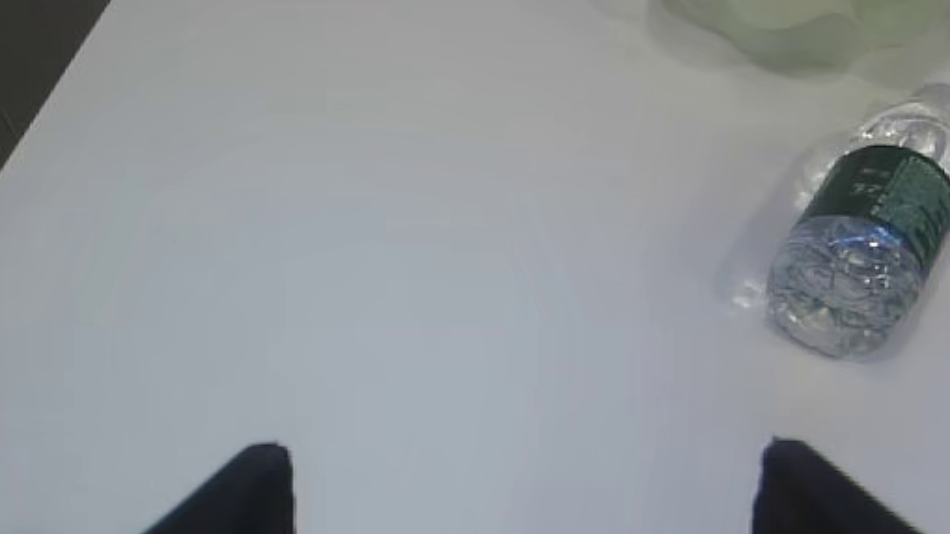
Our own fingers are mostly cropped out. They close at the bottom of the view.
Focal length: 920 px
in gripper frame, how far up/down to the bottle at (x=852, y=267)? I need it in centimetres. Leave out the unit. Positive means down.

6.2

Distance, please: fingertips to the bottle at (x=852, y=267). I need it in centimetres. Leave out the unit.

28.9

